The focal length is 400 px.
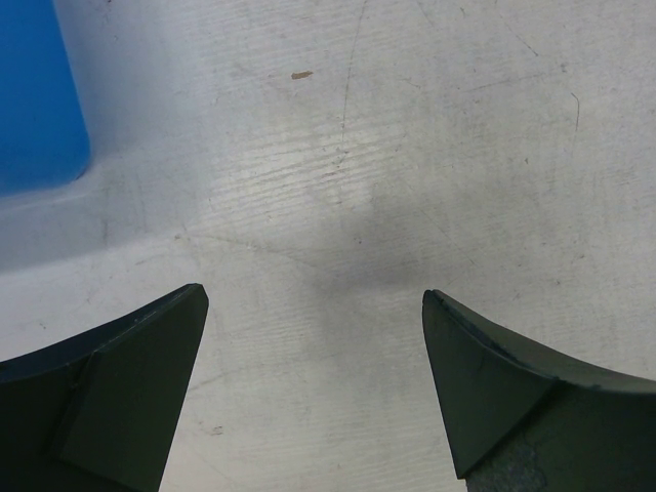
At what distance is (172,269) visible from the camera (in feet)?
0.83

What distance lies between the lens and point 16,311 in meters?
0.27

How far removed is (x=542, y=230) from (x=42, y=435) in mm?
245

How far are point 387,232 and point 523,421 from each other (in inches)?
6.83

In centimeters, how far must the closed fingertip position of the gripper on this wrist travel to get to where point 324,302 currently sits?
10.1

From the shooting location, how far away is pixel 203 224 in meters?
0.25

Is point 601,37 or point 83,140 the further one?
point 83,140

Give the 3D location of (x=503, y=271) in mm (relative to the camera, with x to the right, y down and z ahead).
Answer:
(106, 12, 238)

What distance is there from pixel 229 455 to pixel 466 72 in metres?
0.28

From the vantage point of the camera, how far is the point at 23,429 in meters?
0.06

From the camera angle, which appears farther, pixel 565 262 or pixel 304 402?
pixel 304 402

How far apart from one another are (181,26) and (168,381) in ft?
0.69

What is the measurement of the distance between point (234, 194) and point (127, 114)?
8.1 cm

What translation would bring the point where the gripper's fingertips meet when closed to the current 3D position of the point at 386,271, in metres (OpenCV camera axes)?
(0.042, -0.005, 0.094)

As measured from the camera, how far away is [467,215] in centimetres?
23.6

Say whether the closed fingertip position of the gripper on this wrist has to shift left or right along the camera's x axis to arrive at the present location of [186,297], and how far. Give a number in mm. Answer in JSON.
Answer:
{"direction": "left", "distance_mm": 40}

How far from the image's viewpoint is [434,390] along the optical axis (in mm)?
251

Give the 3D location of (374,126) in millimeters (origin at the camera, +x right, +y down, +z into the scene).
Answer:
(28, -72, 234)

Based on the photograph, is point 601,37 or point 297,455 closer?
point 601,37

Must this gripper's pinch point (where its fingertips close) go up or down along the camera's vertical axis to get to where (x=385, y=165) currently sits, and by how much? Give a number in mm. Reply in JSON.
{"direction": "up", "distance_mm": 67}

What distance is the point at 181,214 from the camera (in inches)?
9.80

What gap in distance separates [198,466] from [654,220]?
0.32 m

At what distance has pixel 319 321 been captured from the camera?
251 millimetres

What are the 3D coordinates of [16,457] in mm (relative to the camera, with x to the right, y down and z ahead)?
(-49, 33, 63)

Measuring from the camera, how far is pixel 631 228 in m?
0.23
